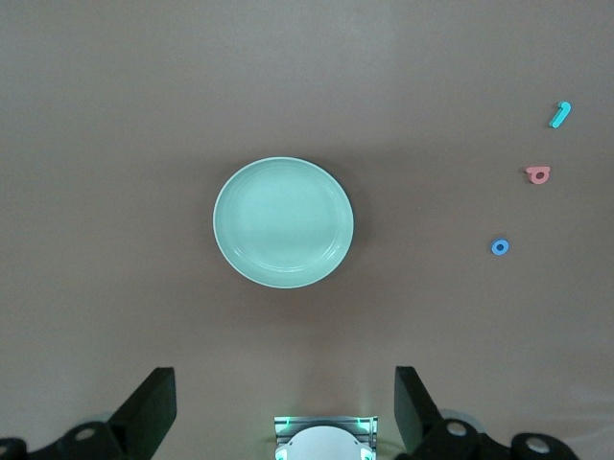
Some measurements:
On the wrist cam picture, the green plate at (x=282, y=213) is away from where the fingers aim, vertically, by 59 mm up.
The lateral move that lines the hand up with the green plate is 30 mm to the left.
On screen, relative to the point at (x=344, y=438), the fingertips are higher.
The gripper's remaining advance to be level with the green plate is 384 mm.
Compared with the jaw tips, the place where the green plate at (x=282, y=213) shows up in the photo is higher.
